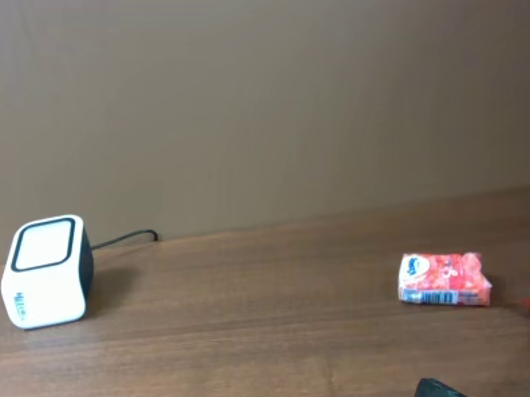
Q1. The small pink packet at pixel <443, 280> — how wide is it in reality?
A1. 4.8 centimetres

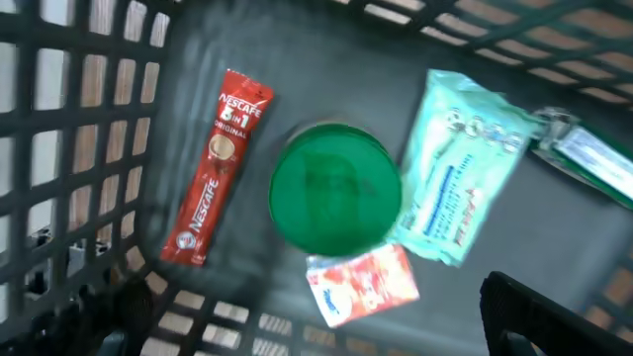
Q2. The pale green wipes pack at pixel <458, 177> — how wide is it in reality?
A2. 7.6 centimetres

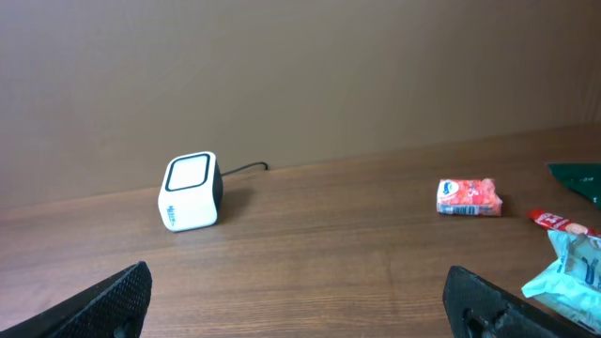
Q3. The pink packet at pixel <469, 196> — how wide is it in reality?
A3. 4.9 centimetres

